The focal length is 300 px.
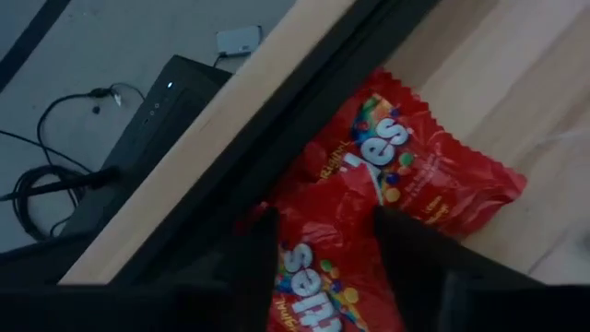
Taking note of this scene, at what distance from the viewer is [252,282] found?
7.0cm

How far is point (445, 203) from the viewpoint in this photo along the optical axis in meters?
0.100

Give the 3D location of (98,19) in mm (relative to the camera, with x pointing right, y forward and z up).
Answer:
(-640, 951, 479)

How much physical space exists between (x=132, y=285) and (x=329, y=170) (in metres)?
0.081

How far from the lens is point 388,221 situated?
0.303 ft

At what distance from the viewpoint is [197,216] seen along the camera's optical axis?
101mm

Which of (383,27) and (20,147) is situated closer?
(383,27)

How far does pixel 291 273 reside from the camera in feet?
0.341

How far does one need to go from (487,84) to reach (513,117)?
15mm

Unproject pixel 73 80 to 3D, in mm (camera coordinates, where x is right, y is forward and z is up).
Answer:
(-732, 966, 288)

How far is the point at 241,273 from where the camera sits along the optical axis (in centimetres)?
6.2

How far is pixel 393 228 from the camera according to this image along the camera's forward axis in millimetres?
89

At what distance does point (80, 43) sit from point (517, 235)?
123.7cm

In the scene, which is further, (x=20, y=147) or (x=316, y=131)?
(x=20, y=147)

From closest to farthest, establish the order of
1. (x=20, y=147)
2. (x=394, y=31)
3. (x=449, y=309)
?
(x=449, y=309) < (x=394, y=31) < (x=20, y=147)

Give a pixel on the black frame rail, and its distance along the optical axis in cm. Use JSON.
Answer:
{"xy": [231, 175], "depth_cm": 10.0}

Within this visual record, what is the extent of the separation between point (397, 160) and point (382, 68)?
0.033 meters

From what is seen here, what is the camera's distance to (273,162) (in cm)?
9.9
